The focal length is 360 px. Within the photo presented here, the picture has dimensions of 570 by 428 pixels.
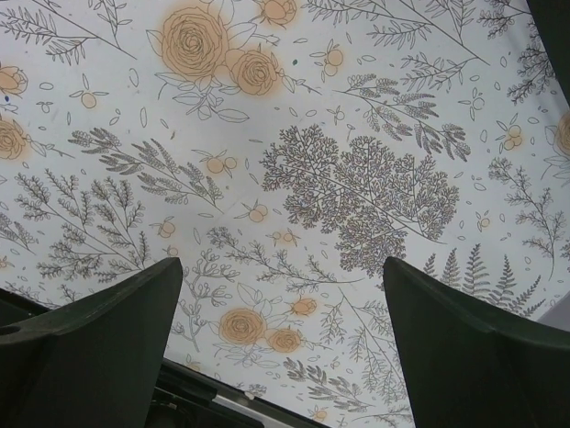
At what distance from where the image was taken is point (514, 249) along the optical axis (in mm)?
298

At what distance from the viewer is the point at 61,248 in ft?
0.879

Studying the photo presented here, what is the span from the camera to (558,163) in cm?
27.1

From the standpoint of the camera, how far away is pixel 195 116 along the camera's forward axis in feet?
0.785

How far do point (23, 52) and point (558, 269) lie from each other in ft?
1.420

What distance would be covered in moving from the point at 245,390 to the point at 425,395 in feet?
0.891

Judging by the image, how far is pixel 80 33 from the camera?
21.6cm

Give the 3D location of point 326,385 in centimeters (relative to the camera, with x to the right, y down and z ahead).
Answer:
(4.0, 16.4, 34.3)

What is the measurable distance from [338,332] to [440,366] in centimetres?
23.3

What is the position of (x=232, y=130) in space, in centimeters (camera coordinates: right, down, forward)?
(-3.5, -5.6, 24.5)

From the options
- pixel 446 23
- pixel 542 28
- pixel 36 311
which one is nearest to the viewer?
pixel 542 28

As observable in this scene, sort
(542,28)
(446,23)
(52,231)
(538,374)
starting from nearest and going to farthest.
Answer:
1. (538,374)
2. (542,28)
3. (446,23)
4. (52,231)

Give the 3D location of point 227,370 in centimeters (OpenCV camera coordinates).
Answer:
(-5.3, 14.3, 32.6)

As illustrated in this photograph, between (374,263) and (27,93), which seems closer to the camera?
(27,93)

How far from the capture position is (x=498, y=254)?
0.300 m

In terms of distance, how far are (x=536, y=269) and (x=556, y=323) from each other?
2.83 inches

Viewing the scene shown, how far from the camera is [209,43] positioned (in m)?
0.223

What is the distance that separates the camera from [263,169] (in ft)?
0.841

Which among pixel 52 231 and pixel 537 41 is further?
pixel 52 231

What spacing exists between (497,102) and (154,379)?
268 mm

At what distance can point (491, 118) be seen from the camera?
254 mm

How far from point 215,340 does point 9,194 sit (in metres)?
0.191

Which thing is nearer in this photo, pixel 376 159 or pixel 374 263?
pixel 376 159
